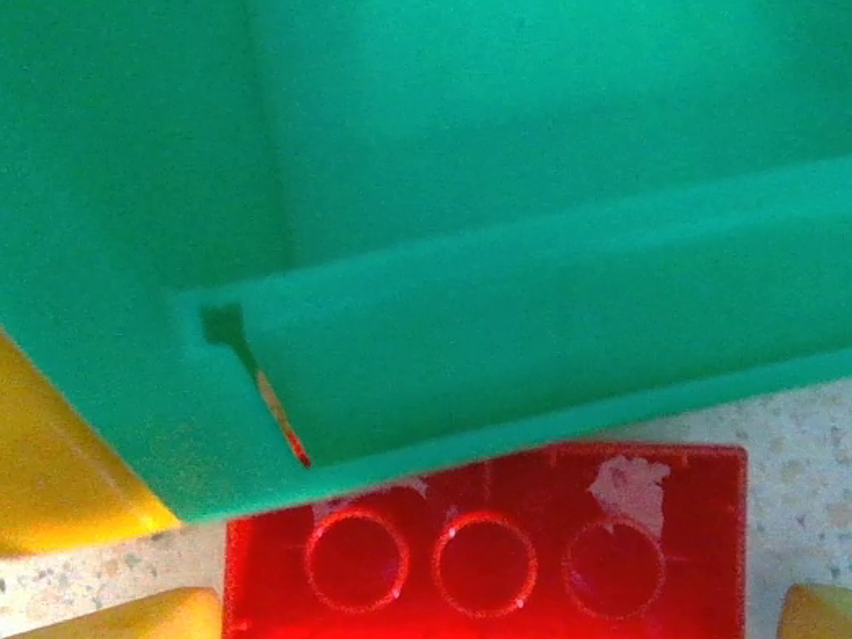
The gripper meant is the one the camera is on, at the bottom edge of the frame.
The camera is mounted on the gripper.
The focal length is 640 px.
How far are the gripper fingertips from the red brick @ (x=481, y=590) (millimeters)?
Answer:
10 millimeters.
